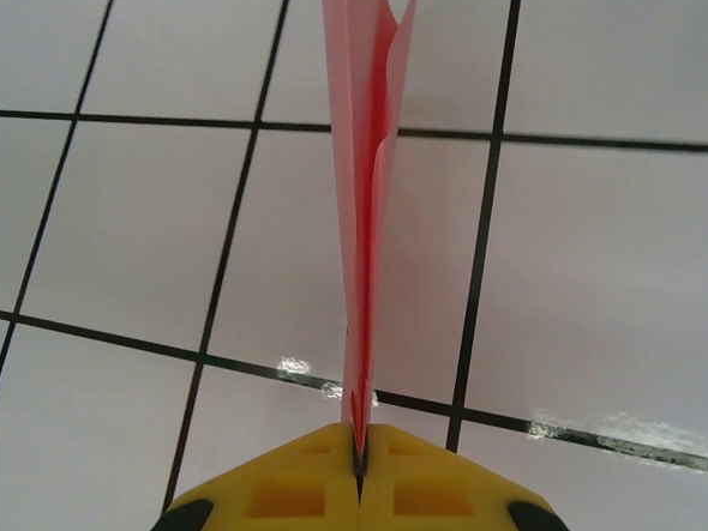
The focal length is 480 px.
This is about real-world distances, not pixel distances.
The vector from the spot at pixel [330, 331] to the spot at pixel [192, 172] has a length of 0.10 m.
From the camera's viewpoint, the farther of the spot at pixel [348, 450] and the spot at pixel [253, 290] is the spot at pixel [253, 290].
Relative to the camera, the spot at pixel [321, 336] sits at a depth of 0.18 m.
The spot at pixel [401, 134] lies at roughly 0.19 m from the camera.
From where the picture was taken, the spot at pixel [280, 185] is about 0.20 m away.
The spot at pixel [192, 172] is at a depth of 0.21 m.
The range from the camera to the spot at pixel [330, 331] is 0.18 m.
